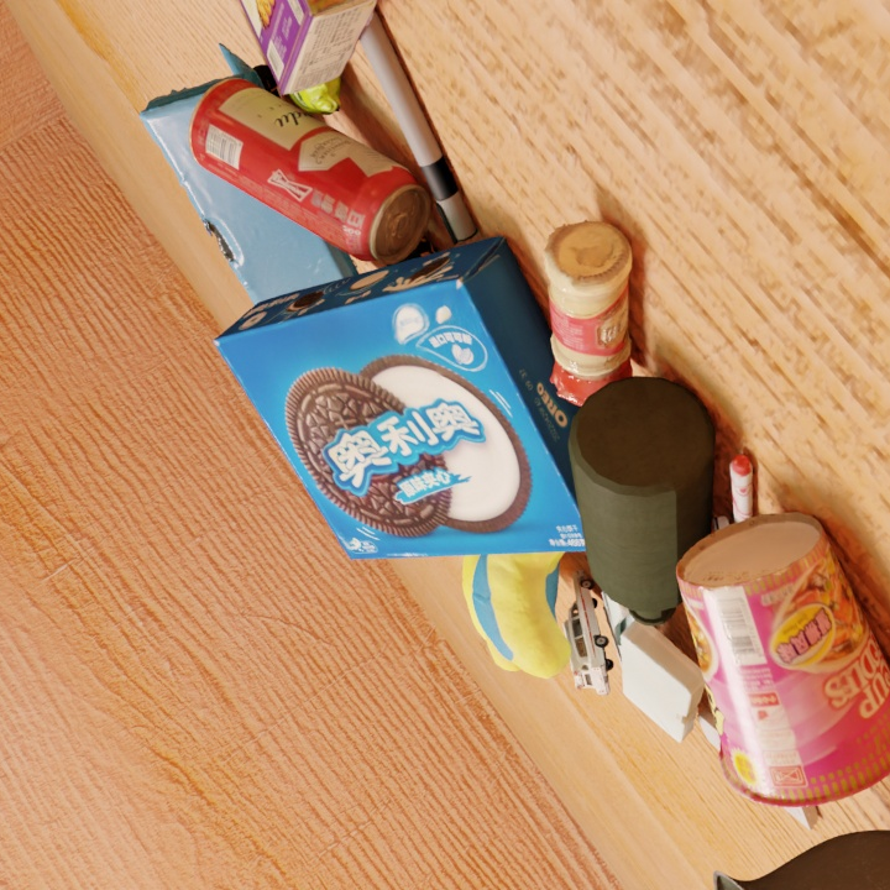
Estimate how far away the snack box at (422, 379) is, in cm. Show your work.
Edges: (251, 403), (546, 321)
Real size ≈ 20.2 cm
Size in the image = sqrt((546 - 251)^2 + (403 - 321)^2) = 306 px
Focal length ≈ 1130 px
Distance = focal length * real size / size in the image = 1130 * 20.2 / 306 = 74.6 cm
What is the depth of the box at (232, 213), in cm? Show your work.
Edges: (219, 45), (354, 275)
Real size ≈ 21.3 cm
Size in the image = sqrt((354 - 219)^2 + (275 - 45)^2) = 267 px
Distance = focal length * real size / size in the image = 1130 * 21.3 / 267 = 90.1 cm
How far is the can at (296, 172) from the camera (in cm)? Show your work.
Edges: (196, 105), (423, 238)
Real size ≈ 17.4 cm
Size in the image = sqrt((423 - 196)^2 + (238 - 105)^2) = 263 px
Distance = focal length * real size / size in the image = 1130 * 17.4 / 263 = 74.8 cm
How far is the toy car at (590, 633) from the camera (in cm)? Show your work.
Edges: (577, 573), (600, 695)
Real size ≈ 10.5 cm
Size in the image = sqrt((600 - 577)^2 + (695 - 573)^2) = 124 px
Distance = focal length * real size / size in the image = 1130 * 10.5 / 124 = 95.7 cm
